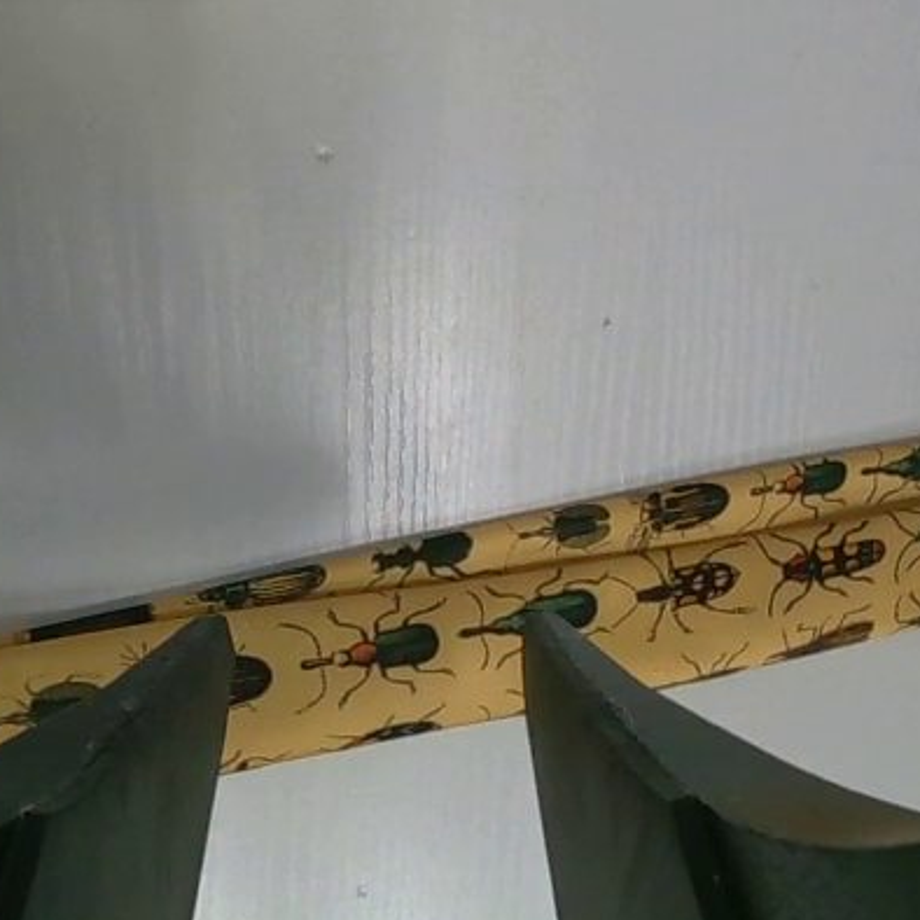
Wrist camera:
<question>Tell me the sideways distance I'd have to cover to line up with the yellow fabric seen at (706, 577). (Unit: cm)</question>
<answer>7.1 to the right</answer>
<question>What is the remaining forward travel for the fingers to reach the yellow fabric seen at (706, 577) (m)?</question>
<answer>0.030</answer>
